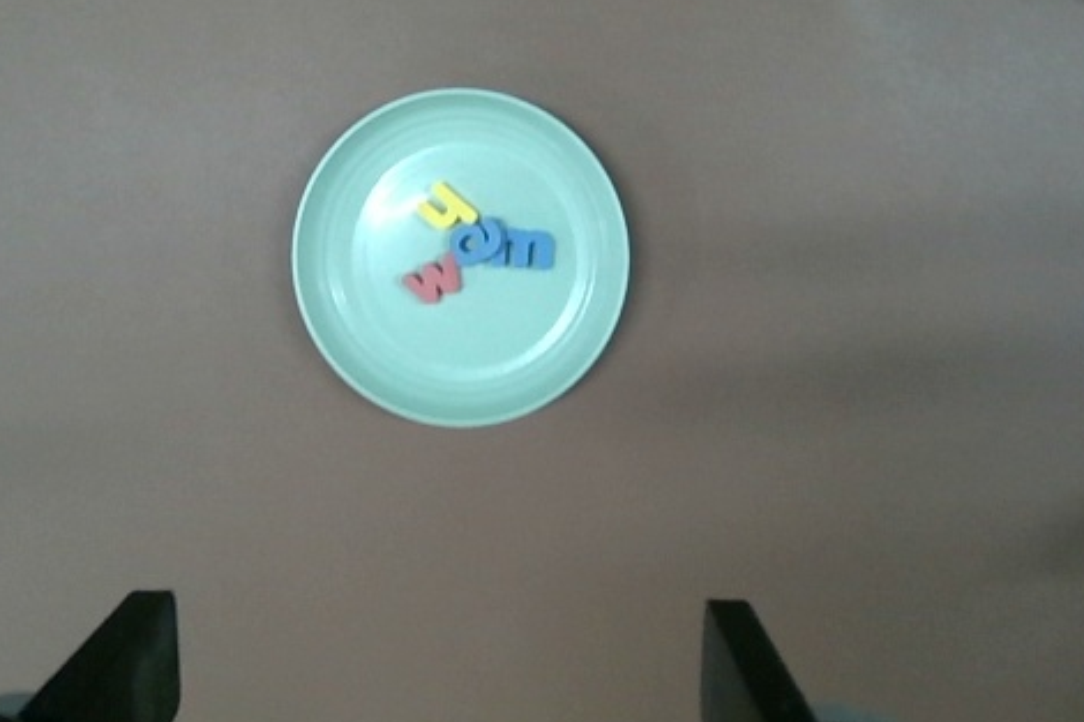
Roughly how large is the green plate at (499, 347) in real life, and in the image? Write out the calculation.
Physical span ≈ 19.9 cm
Opposite edges: (461, 91), (461, 425)
Span in pixels = 425 - 91 = 334 px
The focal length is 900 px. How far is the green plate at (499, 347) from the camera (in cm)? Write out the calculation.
Depth = focal length * physical span / span in pixels = 900 * 19.9 / 334 = 53.6 cm
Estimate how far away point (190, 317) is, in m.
0.563
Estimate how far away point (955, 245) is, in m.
0.547
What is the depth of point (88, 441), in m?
0.574
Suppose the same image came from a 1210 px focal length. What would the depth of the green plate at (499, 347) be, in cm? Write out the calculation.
Depth = focal length * physical span / span in pixels = 1210 * 19.9 / 334 = 72.1 cm
